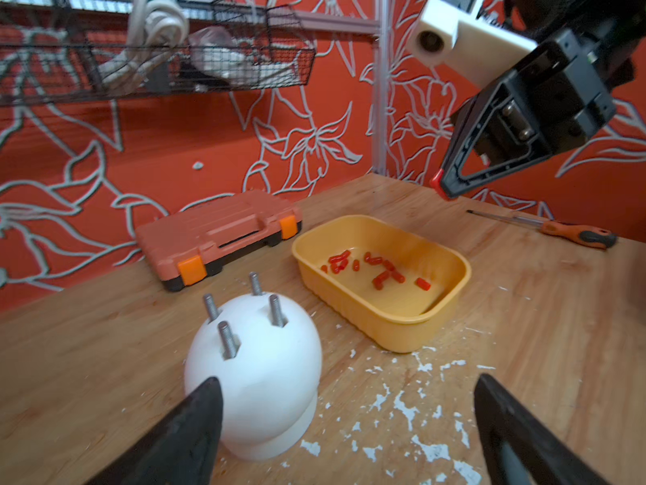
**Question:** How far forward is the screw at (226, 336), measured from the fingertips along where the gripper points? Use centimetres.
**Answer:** Approximately 8.1 centimetres.

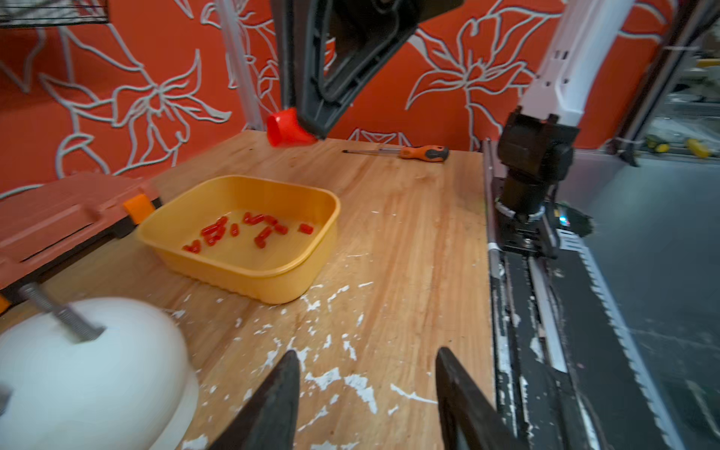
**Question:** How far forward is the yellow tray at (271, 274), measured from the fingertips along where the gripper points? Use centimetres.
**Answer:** Approximately 13.8 centimetres.

